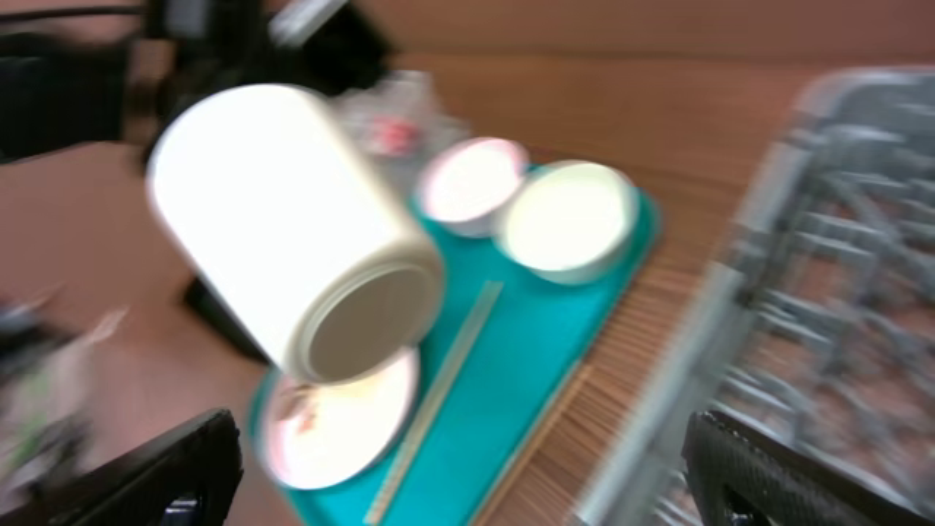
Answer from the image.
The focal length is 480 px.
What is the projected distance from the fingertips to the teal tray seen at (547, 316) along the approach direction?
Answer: Around 0.294 m.
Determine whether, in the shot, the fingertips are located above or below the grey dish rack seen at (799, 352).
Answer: Below.
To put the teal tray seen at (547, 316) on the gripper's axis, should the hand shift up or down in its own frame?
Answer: Down.
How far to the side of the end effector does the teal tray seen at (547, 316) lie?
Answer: 0.073 m right.
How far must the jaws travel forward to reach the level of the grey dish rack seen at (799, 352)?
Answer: Around 0.188 m.
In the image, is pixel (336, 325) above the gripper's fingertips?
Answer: Yes.
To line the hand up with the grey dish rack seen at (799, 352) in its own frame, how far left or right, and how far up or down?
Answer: 0.222 m right, then 0.114 m down.
